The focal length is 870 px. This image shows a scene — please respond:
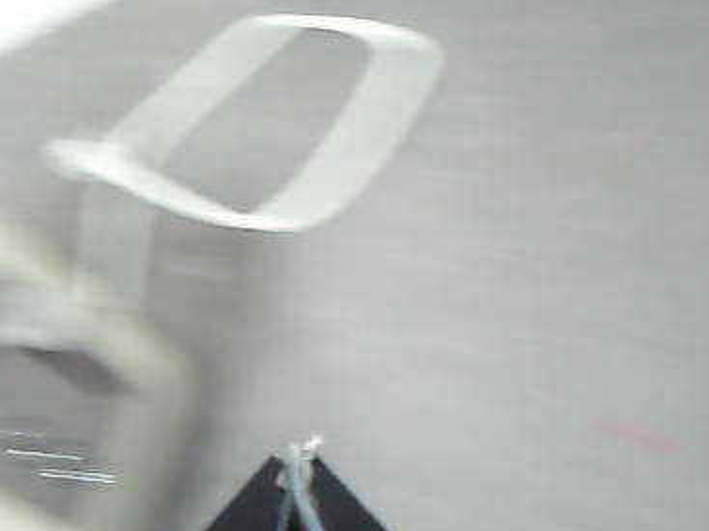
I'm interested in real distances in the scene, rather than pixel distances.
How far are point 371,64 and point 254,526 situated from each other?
0.490 metres

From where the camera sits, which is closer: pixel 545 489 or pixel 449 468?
pixel 545 489

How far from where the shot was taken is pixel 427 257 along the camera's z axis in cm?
44.5

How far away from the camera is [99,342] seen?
0.400 meters

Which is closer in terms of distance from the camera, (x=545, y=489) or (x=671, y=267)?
(x=545, y=489)

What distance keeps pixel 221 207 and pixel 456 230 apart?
172mm

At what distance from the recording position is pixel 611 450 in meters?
0.343

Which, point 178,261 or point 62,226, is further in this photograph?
point 62,226

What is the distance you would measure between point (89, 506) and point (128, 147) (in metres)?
0.329

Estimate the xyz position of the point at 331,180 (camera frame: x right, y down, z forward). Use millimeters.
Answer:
(-14, -50, 515)

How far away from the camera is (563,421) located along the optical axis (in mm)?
359

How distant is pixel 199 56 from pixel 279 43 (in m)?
0.076

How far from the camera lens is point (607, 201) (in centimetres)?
41.4

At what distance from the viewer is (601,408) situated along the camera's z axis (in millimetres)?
355

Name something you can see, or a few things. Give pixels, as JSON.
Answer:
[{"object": "white cord", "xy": [257, 124]}]

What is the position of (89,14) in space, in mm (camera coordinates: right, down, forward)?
(-241, -228, 793)

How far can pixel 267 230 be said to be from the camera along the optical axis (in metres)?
0.514

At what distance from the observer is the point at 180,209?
569 mm
